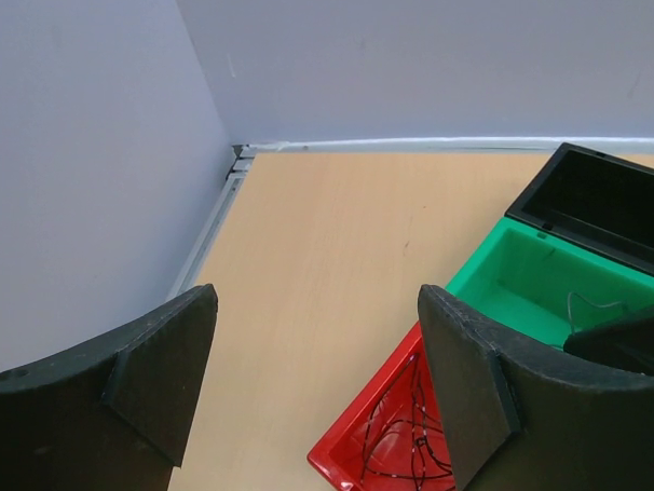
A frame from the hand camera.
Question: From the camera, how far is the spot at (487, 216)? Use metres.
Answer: 0.45 m or so.

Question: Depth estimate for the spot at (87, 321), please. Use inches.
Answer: About 15 in from the camera.

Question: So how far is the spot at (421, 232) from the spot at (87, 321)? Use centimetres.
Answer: That's roughly 33 cm.

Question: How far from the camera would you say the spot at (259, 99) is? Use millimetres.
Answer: Its depth is about 573 mm.

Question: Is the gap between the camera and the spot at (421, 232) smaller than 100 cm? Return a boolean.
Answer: true

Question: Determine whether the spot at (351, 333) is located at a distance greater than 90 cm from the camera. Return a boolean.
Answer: false

